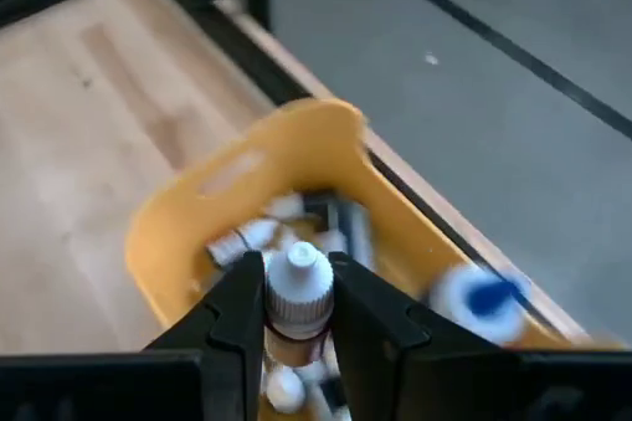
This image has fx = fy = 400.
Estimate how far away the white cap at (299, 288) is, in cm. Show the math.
Real size ≈ 2.3 cm
Edges: (299, 241), (299, 339)
Size in the image = 339 − 241 = 98 px
Depth = focal length × real size ÷ size in the image = 400 × 2.3 ÷ 98 = 9.4 cm
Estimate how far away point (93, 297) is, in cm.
25.3
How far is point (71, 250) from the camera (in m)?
0.268
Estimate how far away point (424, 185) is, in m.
0.278
